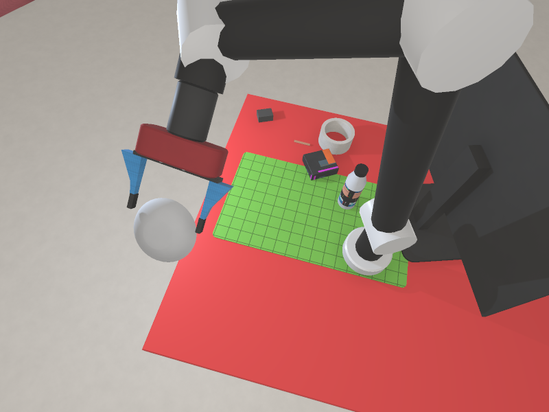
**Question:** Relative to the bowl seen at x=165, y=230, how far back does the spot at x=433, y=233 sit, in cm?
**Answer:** ~36.8 cm

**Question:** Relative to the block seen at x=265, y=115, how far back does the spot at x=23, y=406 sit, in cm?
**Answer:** ~37.4 cm

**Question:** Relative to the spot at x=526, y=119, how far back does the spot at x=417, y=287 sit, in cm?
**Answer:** ~25.4 cm

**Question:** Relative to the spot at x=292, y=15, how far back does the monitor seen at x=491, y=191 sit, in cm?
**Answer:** ~30.0 cm

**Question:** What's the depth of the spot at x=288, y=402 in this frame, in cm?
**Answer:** ~145.0 cm

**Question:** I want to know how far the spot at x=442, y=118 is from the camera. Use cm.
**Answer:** ~37.1 cm

